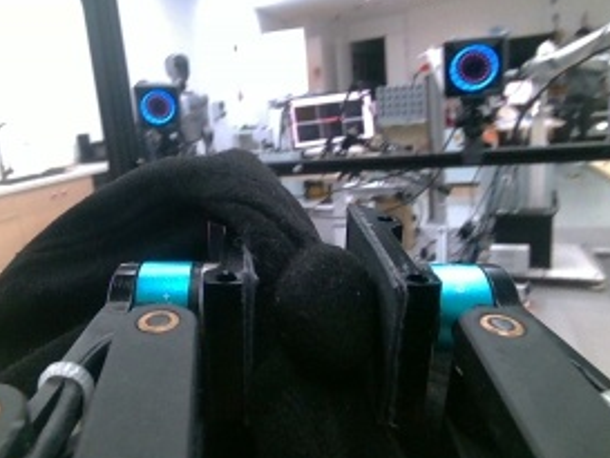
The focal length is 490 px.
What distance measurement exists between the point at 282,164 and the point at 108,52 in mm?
647

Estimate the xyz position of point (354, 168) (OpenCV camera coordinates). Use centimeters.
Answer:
(12.9, -16.4, 133.5)

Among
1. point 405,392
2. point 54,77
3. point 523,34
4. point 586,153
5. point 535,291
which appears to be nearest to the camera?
point 405,392

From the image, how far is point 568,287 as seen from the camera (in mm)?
3024

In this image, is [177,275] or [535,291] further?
[535,291]

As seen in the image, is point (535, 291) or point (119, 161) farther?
point (535, 291)

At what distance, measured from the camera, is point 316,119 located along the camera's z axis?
3.17 meters

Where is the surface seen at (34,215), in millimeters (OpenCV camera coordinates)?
(-1781, -88, 3020)

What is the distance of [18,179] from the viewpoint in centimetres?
324.4

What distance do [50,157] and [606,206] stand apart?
4593 mm

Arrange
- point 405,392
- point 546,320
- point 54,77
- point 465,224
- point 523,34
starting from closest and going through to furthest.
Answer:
1. point 405,392
2. point 546,320
3. point 465,224
4. point 54,77
5. point 523,34

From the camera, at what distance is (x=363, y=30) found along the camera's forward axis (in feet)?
16.57

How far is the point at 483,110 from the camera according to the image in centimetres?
117.4

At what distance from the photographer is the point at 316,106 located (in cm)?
316.9

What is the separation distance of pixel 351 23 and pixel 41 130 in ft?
10.54

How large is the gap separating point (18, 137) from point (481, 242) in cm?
339.5

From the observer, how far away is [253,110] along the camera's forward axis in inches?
197.83

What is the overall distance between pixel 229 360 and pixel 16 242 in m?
3.30

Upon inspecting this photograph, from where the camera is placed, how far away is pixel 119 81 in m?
1.45

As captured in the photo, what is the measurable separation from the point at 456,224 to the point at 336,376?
3.56 m

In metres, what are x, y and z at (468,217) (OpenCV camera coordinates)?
(1.138, -0.081, 3.558)

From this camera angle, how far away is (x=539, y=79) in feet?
9.97

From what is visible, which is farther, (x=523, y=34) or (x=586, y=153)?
(x=523, y=34)
